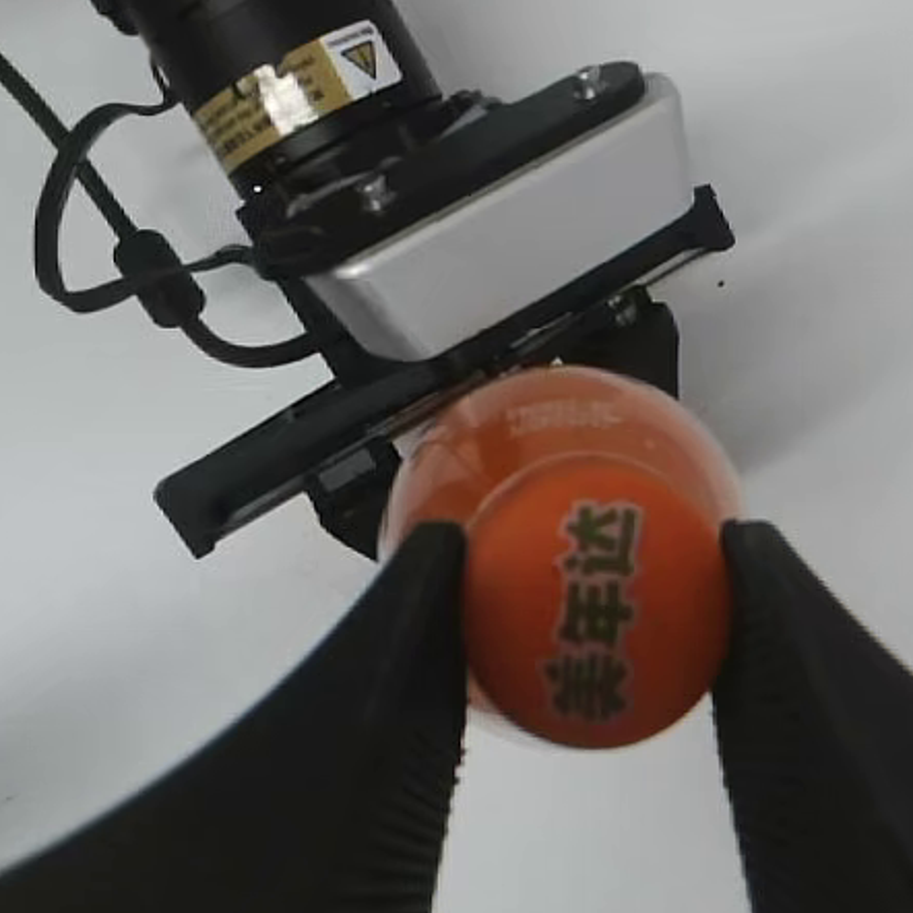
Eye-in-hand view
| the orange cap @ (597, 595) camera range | 10.5cm |
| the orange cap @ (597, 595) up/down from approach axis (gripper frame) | up by 1.1cm |
